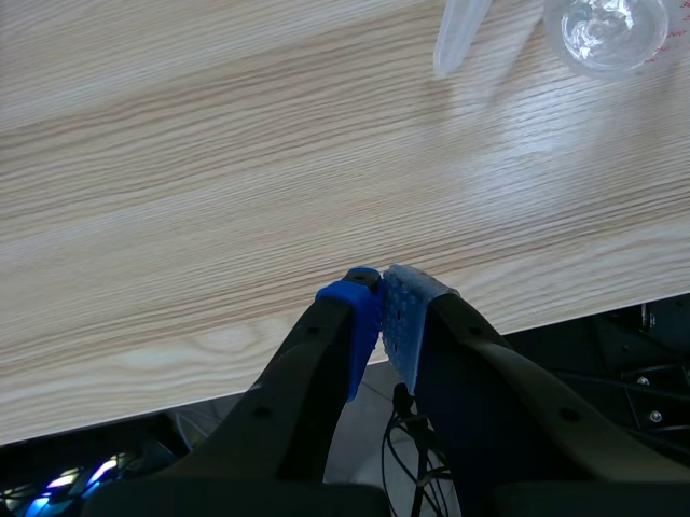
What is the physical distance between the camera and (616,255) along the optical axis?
8.08 inches

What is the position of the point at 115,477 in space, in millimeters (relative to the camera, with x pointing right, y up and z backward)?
(-478, -436, -866)

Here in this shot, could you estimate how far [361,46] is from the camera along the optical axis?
253 millimetres

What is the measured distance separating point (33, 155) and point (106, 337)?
0.14 meters

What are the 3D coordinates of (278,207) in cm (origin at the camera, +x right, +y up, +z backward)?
(-3.9, 3.4, -24.0)

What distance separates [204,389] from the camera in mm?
225

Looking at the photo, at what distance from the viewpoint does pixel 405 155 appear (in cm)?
23.4

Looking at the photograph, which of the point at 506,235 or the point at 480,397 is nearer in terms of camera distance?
the point at 480,397

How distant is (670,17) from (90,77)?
0.35 meters

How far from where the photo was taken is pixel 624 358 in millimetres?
391

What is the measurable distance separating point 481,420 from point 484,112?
7.78 inches

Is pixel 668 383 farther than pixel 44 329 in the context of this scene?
Yes

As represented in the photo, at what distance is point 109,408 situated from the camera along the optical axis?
0.23 m

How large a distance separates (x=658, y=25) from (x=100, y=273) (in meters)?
0.34

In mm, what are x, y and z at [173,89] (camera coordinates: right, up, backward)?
(-112, 113, -269)

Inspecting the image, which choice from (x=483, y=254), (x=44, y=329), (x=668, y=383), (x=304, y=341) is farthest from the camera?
(x=668, y=383)

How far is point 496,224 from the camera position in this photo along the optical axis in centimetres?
21.8

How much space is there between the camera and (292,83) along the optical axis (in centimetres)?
25.6

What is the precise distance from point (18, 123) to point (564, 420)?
1.176 ft

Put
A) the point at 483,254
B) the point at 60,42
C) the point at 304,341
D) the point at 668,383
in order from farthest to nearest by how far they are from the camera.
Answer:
the point at 668,383 > the point at 60,42 > the point at 483,254 > the point at 304,341

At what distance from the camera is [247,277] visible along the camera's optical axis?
0.23 m

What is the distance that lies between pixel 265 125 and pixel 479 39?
0.13m

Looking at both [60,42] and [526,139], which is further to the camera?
[60,42]
